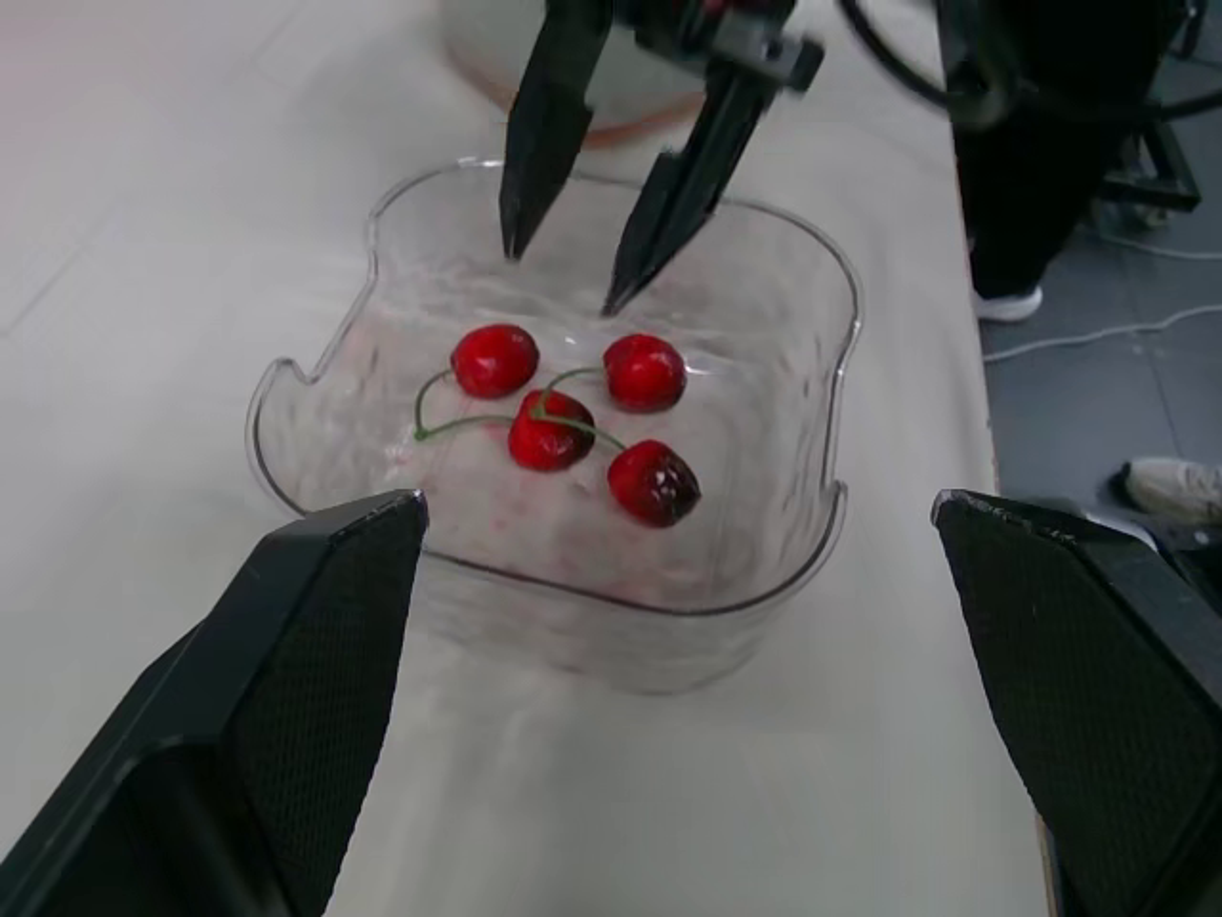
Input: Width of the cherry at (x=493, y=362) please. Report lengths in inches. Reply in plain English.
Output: A gripper closing on the cherry at (x=493, y=362) needs an opening of about 1.3 inches.
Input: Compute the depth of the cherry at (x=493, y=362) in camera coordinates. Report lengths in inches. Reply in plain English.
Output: The camera is separated from the cherry at (x=493, y=362) by 11.1 inches.
